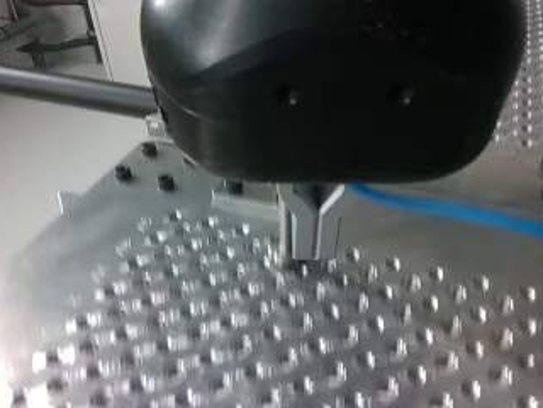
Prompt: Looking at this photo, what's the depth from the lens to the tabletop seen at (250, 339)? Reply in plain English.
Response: About 8.5 inches.

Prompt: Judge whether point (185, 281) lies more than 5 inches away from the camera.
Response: Yes

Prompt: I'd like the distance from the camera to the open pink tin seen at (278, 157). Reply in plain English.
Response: This image doesn't seem to have an open pink tin in it.

